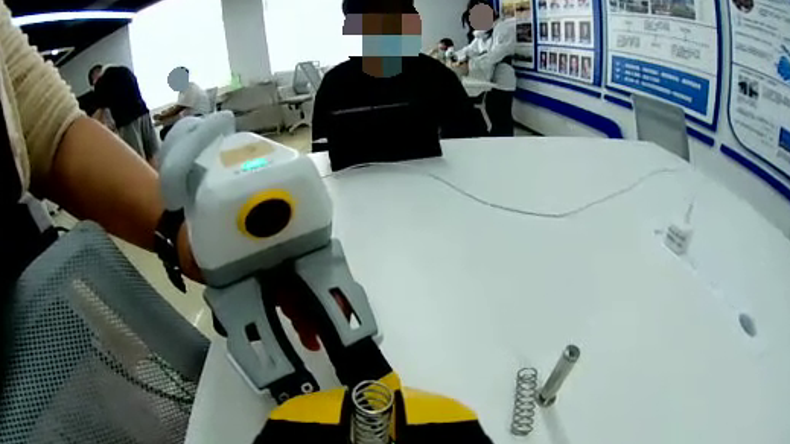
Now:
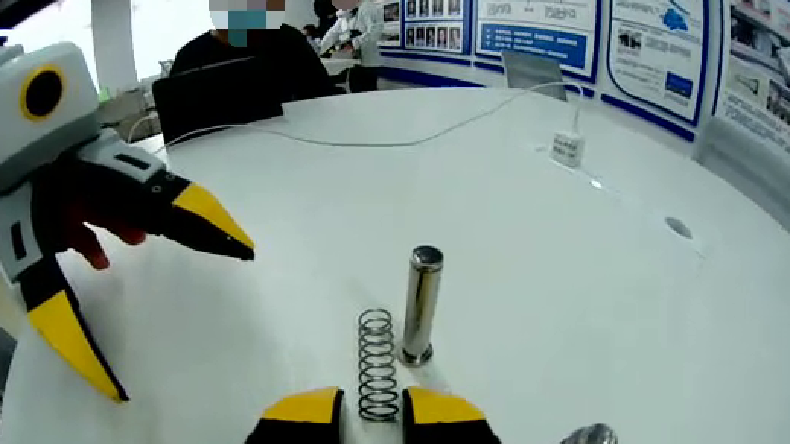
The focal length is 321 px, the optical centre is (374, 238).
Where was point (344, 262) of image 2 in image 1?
[507, 326]
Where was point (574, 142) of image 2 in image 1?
[684, 233]
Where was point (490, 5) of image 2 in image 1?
[620, 36]
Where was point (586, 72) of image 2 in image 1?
[708, 119]
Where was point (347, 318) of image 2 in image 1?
[507, 368]
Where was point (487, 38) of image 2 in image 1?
[617, 72]
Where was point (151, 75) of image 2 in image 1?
[285, 70]
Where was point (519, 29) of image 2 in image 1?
[647, 65]
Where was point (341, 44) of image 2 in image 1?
[479, 65]
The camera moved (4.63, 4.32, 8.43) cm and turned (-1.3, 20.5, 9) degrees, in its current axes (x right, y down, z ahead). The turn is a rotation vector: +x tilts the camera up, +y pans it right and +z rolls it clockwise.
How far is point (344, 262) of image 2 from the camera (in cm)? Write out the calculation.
In image 1: (507, 326)
Lens distortion: too large to triangulate
Estimated depth ≈ 19.5 cm
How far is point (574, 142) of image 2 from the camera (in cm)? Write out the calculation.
In image 1: (684, 233)
Lens distortion: too large to triangulate
Estimated depth ≈ 31.2 cm
